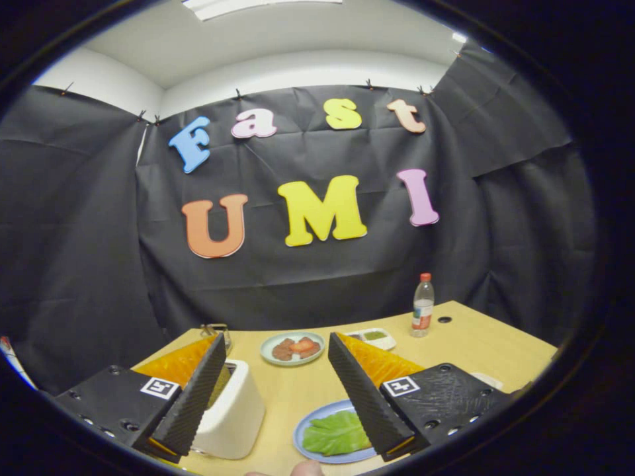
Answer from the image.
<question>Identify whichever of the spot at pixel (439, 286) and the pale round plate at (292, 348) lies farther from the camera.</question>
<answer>The spot at pixel (439, 286).</answer>
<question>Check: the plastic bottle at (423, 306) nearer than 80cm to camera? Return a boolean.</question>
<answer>True</answer>
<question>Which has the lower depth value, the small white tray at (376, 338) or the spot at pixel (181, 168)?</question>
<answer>The small white tray at (376, 338).</answer>
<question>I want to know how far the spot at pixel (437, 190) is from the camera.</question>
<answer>95.0cm.</answer>
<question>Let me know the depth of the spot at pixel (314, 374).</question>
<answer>44.5cm.</answer>
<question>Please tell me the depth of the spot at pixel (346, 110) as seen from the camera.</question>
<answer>95.0cm.</answer>
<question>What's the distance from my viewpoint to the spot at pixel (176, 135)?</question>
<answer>86.9cm.</answer>
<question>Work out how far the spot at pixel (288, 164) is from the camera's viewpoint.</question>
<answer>92.1cm.</answer>
